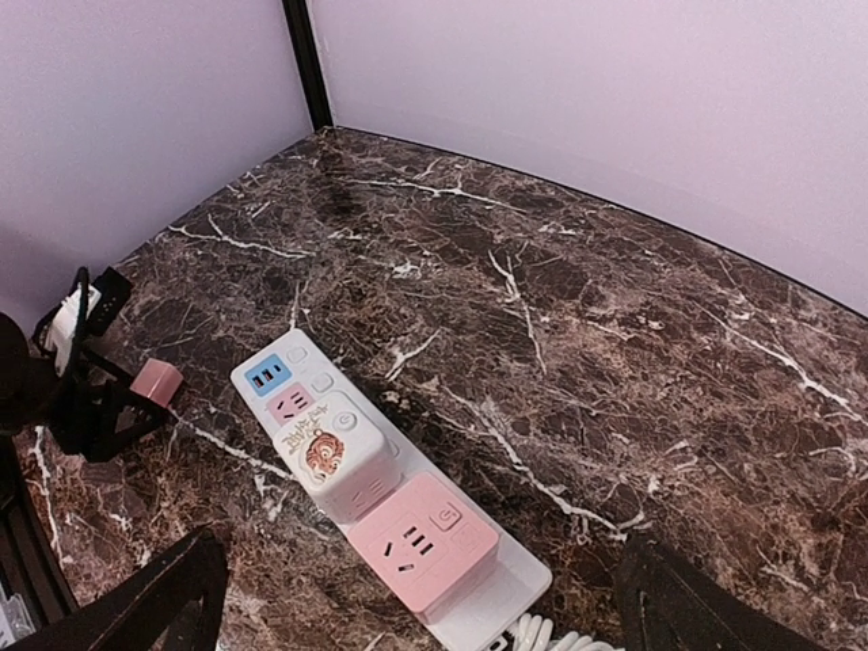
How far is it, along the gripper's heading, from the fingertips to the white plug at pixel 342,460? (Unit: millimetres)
Roughly 135 mm ahead of the tips.

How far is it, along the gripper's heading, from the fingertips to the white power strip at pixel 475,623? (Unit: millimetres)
Roughly 76 mm ahead of the tips.

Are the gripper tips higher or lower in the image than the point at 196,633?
In the image, the gripper tips appear higher than the point at 196,633.

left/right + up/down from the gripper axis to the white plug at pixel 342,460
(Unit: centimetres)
Move the gripper 4.6 cm to the left and 9.1 cm down.

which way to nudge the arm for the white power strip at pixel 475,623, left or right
Confirmed: right.

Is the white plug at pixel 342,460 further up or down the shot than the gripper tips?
The white plug at pixel 342,460 is further up in the shot.

